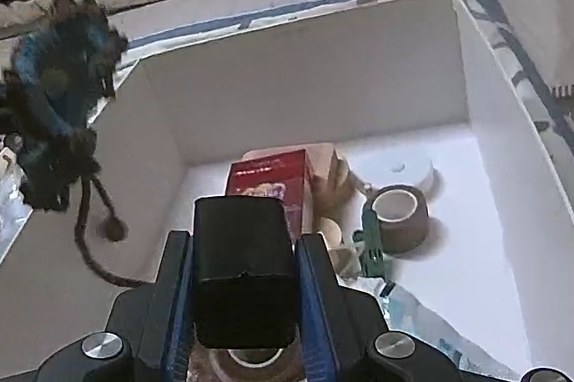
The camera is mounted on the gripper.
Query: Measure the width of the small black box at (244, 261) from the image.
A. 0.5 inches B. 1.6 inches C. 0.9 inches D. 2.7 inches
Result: C
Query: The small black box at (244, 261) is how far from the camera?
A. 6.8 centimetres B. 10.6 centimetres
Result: B
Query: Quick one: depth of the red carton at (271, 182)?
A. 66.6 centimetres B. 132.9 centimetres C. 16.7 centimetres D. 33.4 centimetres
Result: D
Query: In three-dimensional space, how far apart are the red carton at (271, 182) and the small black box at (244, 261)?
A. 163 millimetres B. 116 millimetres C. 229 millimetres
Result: C
